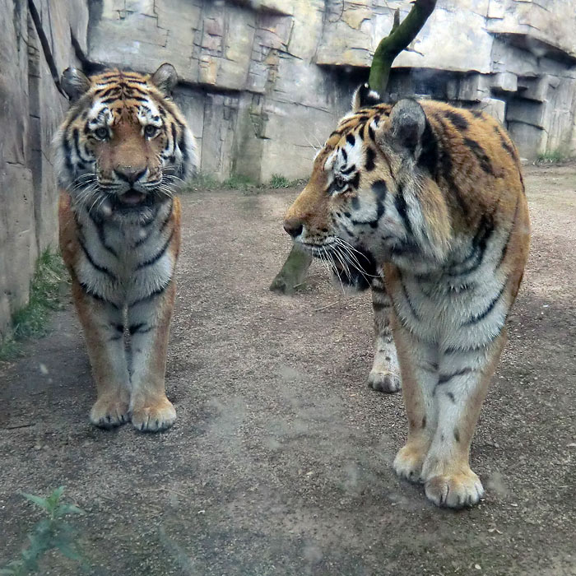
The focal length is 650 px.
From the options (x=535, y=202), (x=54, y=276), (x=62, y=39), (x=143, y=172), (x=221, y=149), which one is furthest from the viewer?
(x=221, y=149)

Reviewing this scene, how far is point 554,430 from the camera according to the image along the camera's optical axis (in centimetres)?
285

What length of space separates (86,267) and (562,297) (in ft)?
10.4

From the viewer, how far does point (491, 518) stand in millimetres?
2268

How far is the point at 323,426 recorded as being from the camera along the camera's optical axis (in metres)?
2.94

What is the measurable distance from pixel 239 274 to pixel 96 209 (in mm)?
2456

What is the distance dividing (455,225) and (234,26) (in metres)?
7.84

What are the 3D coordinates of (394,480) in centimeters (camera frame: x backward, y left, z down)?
(-251, -41, 75)

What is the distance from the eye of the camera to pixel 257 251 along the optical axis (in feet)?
19.5

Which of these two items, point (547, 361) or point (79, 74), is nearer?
point (79, 74)

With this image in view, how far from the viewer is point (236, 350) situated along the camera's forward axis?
379 centimetres

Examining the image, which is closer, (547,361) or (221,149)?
(547,361)

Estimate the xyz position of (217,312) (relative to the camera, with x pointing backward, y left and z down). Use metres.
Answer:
(-4.43, 0.48, 0.17)

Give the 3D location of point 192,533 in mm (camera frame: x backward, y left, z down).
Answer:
(-2127, 316, 809)

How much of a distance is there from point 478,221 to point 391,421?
120 cm

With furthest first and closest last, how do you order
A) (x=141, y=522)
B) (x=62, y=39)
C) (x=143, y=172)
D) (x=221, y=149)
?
(x=221, y=149) > (x=62, y=39) > (x=143, y=172) > (x=141, y=522)

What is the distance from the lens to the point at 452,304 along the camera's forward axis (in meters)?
2.33

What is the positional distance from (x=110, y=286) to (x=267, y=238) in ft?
11.4

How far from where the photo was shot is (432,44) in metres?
9.87

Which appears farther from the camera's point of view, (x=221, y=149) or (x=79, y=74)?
(x=221, y=149)

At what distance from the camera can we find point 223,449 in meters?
2.72

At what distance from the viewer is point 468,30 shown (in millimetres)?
10055

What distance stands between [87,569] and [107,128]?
1.77 metres
